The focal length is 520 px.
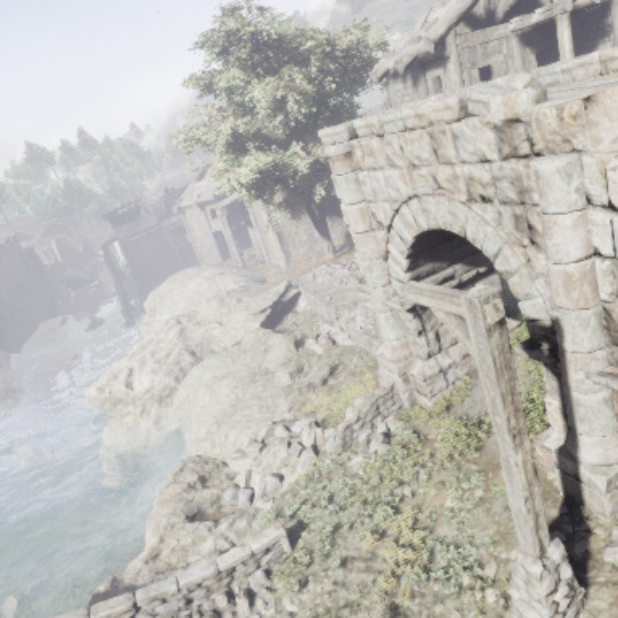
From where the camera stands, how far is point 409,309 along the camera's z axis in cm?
1081

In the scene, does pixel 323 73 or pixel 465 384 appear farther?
pixel 323 73

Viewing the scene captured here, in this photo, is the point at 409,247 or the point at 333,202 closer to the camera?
the point at 409,247

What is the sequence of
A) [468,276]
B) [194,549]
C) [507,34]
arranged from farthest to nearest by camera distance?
[507,34] > [194,549] > [468,276]

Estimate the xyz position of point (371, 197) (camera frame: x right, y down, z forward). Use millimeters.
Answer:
(1346, -2273, 10546)

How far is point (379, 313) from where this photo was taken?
11.8 m

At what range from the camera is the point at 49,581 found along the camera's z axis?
616 inches

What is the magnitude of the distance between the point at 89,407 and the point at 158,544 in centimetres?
2148

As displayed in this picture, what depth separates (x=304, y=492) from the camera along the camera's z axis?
464 inches

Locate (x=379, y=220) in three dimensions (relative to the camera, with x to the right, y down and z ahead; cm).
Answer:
(153, -183, 1063)

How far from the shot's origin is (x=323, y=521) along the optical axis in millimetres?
10648

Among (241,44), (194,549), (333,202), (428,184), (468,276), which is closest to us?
(428,184)

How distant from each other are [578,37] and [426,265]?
12.8 metres

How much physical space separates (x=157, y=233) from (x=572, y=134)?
61.8m

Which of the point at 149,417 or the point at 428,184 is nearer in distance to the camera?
the point at 428,184

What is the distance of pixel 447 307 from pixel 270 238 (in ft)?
103

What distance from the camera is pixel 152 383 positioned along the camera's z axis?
21660 mm

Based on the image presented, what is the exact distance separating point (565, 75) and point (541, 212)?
2.94 metres

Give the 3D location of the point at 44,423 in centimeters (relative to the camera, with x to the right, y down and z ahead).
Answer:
(-1462, 653, 3168)

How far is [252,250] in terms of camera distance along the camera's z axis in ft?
153

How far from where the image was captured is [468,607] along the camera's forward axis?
744 cm

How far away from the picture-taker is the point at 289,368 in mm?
17067

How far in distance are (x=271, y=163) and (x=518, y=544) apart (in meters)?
20.9
